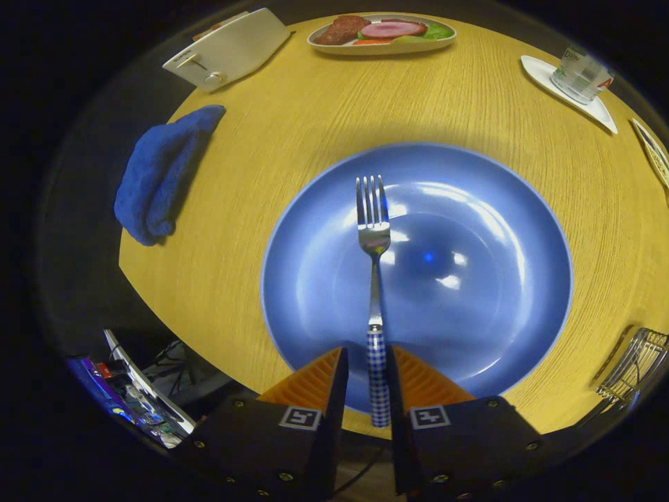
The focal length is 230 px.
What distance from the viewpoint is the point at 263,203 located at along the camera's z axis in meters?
0.189

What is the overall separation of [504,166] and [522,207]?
0.106 ft

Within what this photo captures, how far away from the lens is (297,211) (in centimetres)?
14.0

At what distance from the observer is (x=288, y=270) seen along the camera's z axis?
5.96 inches

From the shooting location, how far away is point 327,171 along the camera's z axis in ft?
0.424

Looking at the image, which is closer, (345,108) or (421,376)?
(421,376)

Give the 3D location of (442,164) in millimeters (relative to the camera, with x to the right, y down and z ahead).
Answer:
(65, -63, 121)

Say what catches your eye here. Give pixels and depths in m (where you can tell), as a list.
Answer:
- plate [478,230]: 0.125 m
- cloth [159,174]
- fork [373,230]: 0.143 m
- cutlery holder [637,363]
- bench [311,125]: 0.179 m

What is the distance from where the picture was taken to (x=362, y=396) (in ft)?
0.437

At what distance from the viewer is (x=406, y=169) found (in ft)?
0.432

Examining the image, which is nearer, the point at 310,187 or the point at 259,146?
the point at 310,187

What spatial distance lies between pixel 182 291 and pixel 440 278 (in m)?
0.277

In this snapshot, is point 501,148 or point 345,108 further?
point 345,108

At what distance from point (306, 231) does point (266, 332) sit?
4.36 inches

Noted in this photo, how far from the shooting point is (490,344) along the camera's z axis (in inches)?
4.65

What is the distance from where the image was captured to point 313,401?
0.257 ft

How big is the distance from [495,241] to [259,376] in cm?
24.7

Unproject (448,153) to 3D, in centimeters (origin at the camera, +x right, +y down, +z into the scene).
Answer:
(6.5, -6.9, 11.3)
